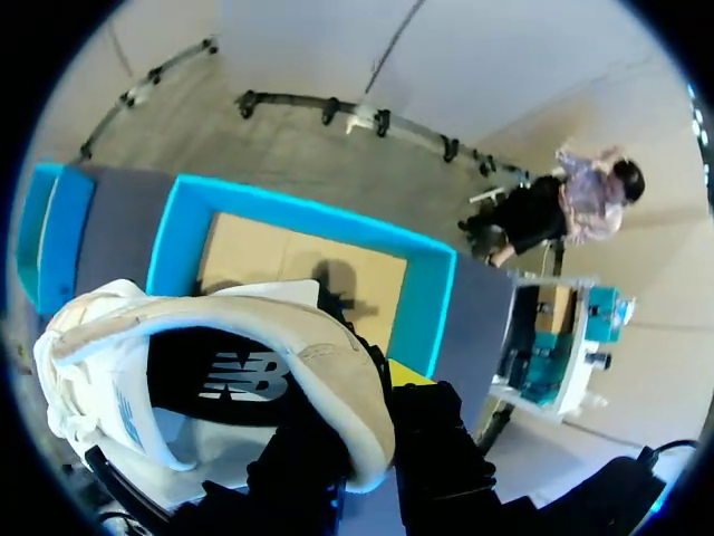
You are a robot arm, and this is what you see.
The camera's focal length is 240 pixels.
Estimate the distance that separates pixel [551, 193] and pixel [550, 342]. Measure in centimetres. 80.1
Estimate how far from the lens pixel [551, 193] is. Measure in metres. 0.856
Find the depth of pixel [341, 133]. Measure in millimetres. 1191
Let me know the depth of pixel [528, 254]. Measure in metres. 1.664
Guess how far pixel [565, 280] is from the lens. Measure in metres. 1.027
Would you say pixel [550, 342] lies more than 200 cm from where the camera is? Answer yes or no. No.
